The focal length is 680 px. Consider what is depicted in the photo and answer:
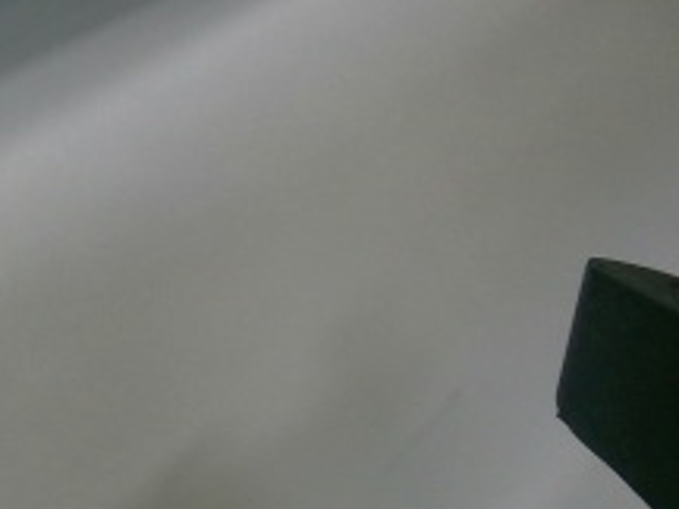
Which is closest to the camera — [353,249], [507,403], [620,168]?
[507,403]

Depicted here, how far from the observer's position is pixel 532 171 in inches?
8.63

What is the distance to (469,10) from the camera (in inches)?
10.49

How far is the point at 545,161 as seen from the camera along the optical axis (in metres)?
0.22

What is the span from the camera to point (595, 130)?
0.23 m

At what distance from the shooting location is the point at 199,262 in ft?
0.58

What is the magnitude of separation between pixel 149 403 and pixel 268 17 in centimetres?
15.5

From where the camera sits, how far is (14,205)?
17.8 cm

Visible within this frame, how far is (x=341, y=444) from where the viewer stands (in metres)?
0.15

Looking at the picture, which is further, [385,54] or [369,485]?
[385,54]

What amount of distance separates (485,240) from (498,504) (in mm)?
74

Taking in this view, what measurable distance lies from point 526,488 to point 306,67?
0.15m

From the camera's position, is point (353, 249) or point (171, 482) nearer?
point (171, 482)

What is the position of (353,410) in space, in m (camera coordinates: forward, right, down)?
(0.159, 0.003, 0.036)

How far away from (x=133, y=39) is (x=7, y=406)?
0.458 feet

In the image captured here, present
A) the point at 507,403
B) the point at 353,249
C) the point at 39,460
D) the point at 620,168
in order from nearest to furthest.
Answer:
the point at 39,460 < the point at 507,403 < the point at 353,249 < the point at 620,168

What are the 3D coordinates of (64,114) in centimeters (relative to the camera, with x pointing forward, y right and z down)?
(20.3, -8.5, -4.4)

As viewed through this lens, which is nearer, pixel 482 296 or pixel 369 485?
pixel 369 485

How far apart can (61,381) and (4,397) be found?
0.044 ft

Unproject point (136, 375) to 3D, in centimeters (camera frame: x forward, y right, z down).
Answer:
(15.4, -4.8, 2.8)

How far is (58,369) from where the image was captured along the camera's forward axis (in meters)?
0.15

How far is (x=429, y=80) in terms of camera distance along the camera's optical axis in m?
0.24

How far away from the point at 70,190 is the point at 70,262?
0.03 metres
